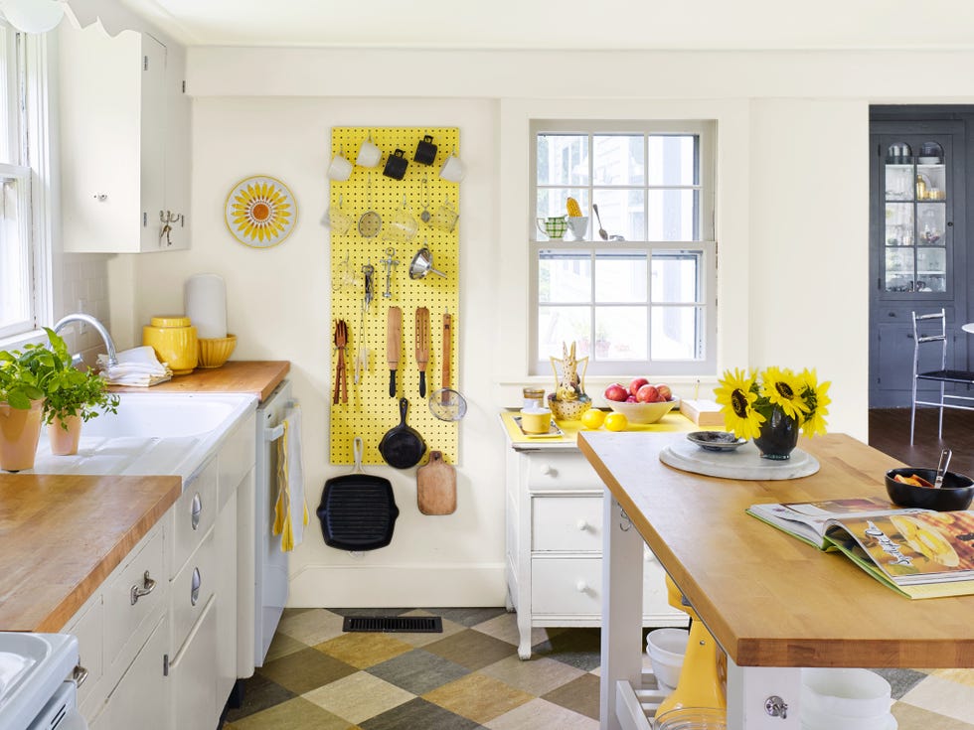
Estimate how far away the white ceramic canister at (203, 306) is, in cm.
409.4
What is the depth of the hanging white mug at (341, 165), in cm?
416.8
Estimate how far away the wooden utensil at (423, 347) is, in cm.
428.5
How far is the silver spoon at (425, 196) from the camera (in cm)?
425.8
